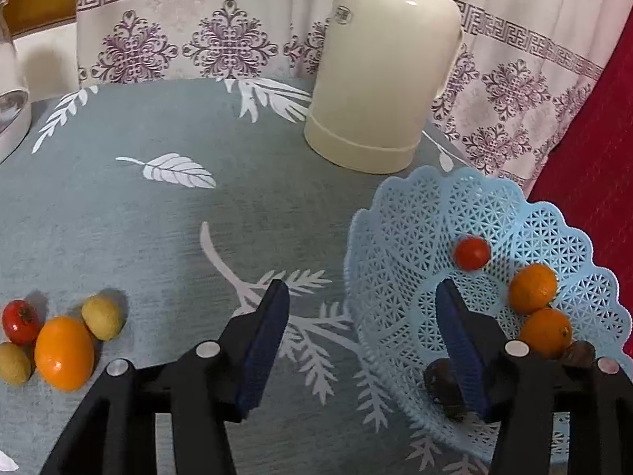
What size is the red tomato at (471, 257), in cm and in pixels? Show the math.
Actual span ~ 2.6 cm
Edges: (471, 236), (471, 271)
Apparent span = 271 - 236 = 35 px
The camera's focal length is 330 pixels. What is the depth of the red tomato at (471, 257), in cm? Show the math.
Distance = focal length * actual span / apparent span = 330 * 2.6 / 35 = 24.5 cm
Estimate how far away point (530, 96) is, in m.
0.65
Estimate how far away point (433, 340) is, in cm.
19.0
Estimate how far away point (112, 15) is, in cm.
28.9
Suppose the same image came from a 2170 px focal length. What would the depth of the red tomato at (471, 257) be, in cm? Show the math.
Distance = focal length * actual span / apparent span = 2170 * 2.6 / 35 = 161.2 cm
